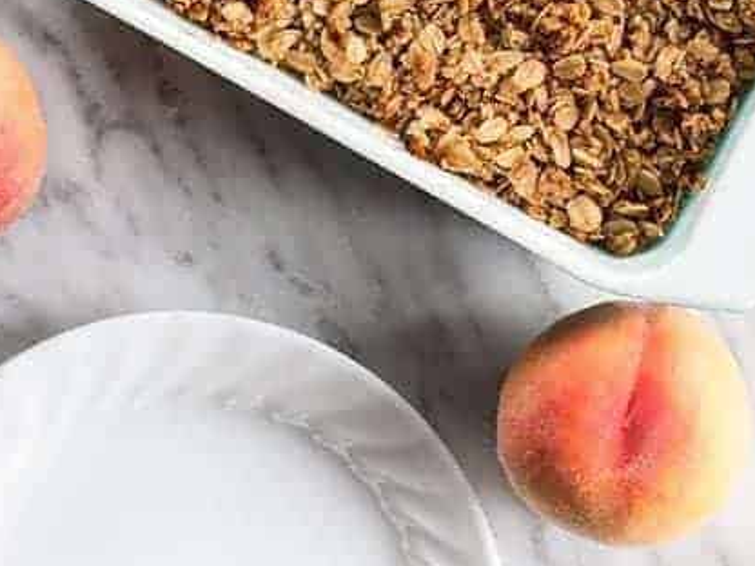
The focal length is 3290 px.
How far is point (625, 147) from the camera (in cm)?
89.0
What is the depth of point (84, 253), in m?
0.956
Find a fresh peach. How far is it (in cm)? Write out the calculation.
Pixel: (625, 423)
Edges: (500, 439), (748, 407)
Size in pixels = √((748 - 500)² + (439 - 407)²) = 250 px
True size ≈ 6.9 cm
Distance from the camera = focal length × true size / size in pixels = 3290 × 6.9 / 250 = 90.8 cm
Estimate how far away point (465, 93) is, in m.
0.887
